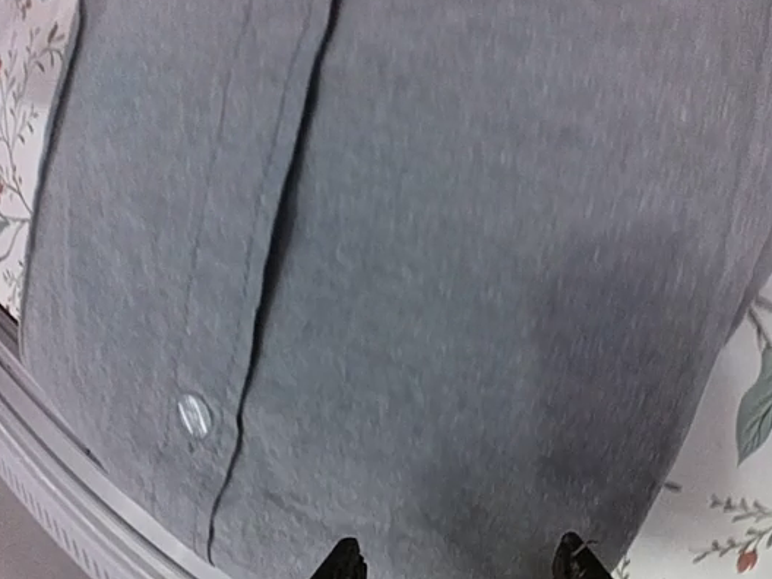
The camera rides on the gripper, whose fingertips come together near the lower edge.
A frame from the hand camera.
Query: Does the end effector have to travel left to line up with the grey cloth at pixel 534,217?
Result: no
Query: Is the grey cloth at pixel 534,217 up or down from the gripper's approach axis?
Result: up
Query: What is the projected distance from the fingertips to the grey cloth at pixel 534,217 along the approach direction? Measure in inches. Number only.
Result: 1.1
